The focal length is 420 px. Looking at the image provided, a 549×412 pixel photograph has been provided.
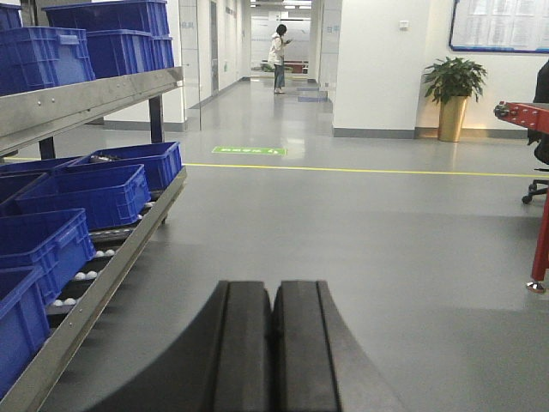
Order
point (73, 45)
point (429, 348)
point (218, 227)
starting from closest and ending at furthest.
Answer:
1. point (73, 45)
2. point (429, 348)
3. point (218, 227)

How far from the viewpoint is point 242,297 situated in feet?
0.344

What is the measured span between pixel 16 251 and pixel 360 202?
210.8 cm

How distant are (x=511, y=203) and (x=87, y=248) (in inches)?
107.30

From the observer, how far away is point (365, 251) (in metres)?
2.198

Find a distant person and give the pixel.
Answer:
(279, 57)

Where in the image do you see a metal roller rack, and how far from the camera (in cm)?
[129,241], 141.0 cm

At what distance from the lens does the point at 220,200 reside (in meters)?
2.861

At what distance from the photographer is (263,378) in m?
0.081

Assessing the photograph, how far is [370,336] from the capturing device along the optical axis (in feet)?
5.080

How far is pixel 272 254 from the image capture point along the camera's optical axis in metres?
2.127

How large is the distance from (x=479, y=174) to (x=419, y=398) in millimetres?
2725

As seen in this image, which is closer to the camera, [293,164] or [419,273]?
[419,273]

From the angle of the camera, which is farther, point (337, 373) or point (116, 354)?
point (116, 354)

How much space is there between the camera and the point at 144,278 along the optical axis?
1876mm

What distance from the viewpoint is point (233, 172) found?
3.510 metres

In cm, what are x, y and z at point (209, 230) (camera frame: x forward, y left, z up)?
(238.5, 31.8, -24.4)

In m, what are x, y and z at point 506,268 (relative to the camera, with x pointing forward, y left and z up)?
(2.050, -1.156, -0.390)

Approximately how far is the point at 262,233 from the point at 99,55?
4.267 feet
